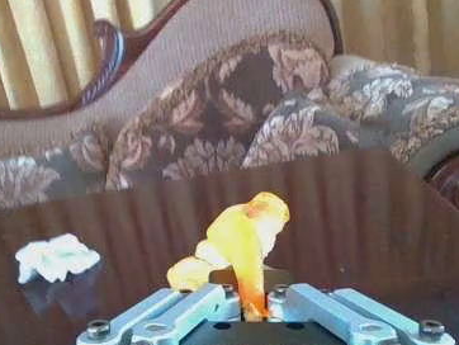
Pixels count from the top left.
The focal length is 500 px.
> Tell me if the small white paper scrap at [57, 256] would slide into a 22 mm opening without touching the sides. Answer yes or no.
No.
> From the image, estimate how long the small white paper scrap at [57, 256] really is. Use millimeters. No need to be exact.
Around 68 mm.
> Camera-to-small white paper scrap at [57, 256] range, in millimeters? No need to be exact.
Around 446 mm.
